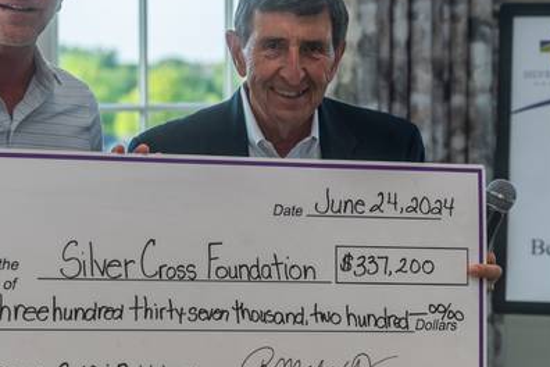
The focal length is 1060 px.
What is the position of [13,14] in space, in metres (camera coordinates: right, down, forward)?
(-0.37, -0.24, 1.49)

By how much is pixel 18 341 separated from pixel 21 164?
24 centimetres

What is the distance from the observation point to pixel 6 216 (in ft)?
4.66

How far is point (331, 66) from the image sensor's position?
1.63 meters

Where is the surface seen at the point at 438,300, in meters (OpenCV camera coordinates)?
(0.24, 0.17, 1.58)

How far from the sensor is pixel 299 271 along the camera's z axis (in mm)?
1546

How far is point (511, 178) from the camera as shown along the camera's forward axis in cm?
290

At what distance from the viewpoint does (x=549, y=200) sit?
2.89 meters

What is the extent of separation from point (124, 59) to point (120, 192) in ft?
5.55

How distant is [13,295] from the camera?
4.67ft

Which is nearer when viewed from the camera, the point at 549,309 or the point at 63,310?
the point at 63,310

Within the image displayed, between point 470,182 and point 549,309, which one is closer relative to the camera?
point 470,182

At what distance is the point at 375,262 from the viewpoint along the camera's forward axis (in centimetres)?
157

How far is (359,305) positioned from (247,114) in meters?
0.35

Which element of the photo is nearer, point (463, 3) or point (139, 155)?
point (139, 155)

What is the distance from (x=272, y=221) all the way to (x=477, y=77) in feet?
5.44

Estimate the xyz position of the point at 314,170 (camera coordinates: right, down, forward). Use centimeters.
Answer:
(6, -2, 154)

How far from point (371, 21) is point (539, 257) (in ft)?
2.54

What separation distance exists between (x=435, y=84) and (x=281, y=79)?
1.48 meters

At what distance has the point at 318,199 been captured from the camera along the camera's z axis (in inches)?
61.0

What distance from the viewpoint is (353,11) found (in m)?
2.92
